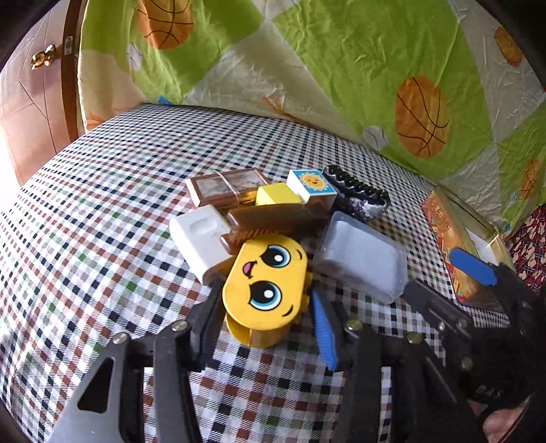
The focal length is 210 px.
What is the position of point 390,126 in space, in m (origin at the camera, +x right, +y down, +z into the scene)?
(0.229, -0.196, 0.298)

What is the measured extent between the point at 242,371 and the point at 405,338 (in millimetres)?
85

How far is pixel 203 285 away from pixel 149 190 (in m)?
0.117

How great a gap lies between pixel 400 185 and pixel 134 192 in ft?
1.302

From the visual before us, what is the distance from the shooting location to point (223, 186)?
6.75 inches

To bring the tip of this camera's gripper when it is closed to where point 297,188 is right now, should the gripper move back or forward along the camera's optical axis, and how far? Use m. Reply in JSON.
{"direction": "forward", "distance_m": 0.046}

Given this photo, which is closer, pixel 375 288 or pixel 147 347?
pixel 147 347

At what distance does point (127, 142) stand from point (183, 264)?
222mm

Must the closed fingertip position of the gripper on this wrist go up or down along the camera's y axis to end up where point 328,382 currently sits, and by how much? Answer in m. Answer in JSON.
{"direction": "down", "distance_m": 0.057}

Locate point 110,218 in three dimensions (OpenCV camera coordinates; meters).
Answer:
(-0.133, -0.012, 0.142)

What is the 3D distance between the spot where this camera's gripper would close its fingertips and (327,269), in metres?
0.049

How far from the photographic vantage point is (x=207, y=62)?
0.264 metres

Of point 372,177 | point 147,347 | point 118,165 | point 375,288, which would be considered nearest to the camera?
point 147,347

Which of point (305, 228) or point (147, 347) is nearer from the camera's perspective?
point (147, 347)

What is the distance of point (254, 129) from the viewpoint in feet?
1.015

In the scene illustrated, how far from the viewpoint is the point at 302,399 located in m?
0.090

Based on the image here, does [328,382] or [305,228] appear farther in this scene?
[305,228]

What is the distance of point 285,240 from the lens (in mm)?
122

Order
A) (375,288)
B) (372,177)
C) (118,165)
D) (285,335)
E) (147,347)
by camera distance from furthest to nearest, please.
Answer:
1. (372,177)
2. (118,165)
3. (375,288)
4. (285,335)
5. (147,347)

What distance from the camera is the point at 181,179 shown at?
7.55 inches

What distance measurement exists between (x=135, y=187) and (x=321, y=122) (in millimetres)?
344

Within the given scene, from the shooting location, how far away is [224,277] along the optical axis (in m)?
0.124

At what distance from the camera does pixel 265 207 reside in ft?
0.394

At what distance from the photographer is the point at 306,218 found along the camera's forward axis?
0.141 meters

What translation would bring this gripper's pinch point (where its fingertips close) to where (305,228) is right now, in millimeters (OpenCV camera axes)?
(28, -38, 17)

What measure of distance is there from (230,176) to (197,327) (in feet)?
0.460

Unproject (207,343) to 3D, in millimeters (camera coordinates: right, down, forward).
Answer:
(-23, 44, 73)
